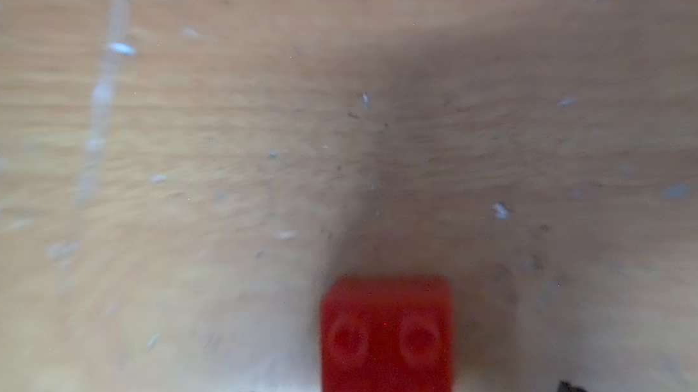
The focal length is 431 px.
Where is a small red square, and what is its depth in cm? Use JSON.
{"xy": [387, 354], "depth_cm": 9.9}
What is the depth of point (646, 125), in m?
0.117
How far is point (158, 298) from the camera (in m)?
0.123
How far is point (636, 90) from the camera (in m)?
0.117
